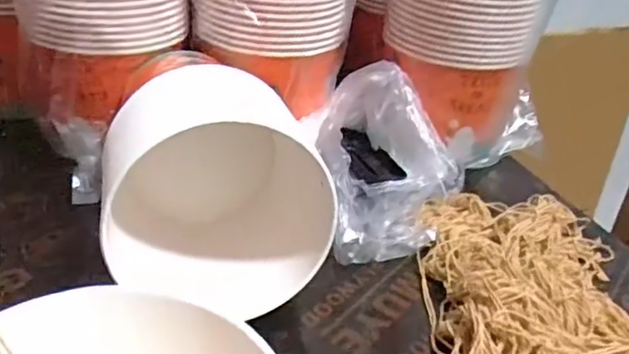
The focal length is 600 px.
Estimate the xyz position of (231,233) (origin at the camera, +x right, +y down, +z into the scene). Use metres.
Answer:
(-0.074, 0.051, 0.543)

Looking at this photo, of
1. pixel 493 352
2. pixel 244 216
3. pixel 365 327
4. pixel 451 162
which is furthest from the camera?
pixel 451 162

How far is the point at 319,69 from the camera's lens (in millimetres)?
673

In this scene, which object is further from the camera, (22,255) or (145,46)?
(145,46)

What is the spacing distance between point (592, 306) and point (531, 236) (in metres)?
0.084

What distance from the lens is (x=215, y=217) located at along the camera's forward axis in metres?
0.537

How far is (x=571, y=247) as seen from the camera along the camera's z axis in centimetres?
59.0

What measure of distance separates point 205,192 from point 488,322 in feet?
0.849

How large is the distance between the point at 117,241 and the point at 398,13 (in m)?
0.424

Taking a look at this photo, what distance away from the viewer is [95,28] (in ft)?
1.851

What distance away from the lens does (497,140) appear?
74.3 cm

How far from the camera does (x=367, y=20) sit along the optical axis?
0.741m

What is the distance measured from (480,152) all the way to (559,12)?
115.1 centimetres

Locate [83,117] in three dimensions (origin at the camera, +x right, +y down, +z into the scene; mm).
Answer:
(-233, -60, 610)

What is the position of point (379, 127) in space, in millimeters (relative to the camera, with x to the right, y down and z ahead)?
(75, -57, 696)

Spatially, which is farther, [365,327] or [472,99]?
[472,99]

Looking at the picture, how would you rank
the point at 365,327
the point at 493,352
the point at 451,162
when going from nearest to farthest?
the point at 493,352, the point at 365,327, the point at 451,162

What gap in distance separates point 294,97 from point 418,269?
233mm

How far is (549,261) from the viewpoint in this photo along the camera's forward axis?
1.767ft

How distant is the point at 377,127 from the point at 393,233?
178mm

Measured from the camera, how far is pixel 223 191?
54.1cm

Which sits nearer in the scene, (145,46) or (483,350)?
(483,350)

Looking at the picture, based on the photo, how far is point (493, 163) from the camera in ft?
2.417
